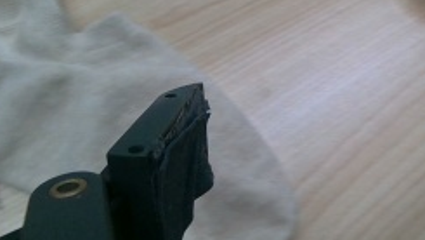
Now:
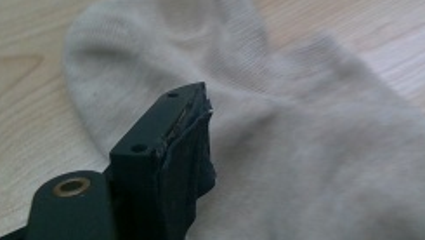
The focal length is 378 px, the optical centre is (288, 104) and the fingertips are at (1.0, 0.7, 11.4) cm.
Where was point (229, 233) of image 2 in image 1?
[31, 173]
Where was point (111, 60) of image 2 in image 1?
out of view
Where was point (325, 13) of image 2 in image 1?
[129, 0]
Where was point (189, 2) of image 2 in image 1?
out of view
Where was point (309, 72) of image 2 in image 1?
[102, 44]
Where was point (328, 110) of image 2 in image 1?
[116, 71]
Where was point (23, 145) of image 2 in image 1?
out of view
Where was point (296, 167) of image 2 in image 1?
[82, 115]
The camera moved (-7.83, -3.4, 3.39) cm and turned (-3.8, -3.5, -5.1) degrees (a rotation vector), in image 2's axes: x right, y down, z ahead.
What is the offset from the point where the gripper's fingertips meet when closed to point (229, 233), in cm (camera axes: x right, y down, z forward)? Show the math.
Same point in image 1: (31, 173)
Lens distortion: small
With the camera's turn undone = (31, 173) rotated by (3.8, 3.5, 5.1) degrees = (62, 124)
Shift in x = 62 − 229 = -167 px
Pixels from centre = 62 − 288 = -226 px
Depth = (focal length × move right − pixels from centre × move ahead) ÷ shift = (378 × (-7.83) − (-226) × 3.39) ÷ (-167) = (-2959.74 − (-766.14)) ÷ (-167) = -2193.6 ÷ (-167) = 13.1 cm
Right of the camera = (x − centre x) × depth ÷ focal length = (229 − 288) × 13.1 ÷ 378 = -2.0 cm
Down from the camera = (y − centre y) × depth ÷ focal length = (233 − 104) × 13.1 ÷ 378 = 4.5 cm
From the fingertips = (right, down, depth) − fingertips = (-2.0, 4.5, 13.1) − (1.0, 0.7, 11.4) = (-3.0, 3.8, 1.7) cm
Between the fingers? no
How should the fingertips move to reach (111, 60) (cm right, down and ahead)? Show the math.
Same point in image 1: out of view, so can't triangulate
Estimated depth ≈ 13.6 cm
Right of the camera = (x − centre x) × depth ÷ focal length = (111 − 288) × 13.6 ÷ 378 = -6.4 cm
Down from the camera = (y − centre y) × depth ÷ focal length = (60 − 104) × 13.6 ÷ 378 = -1.6 cm
From the fingertips = (right, down, depth) − fingertips = (-6.4, -1.6, 13.6) − (1.0, 0.7, 11.4) = (-7.4, -2.3, 2.2) cm
Between the fingers? no
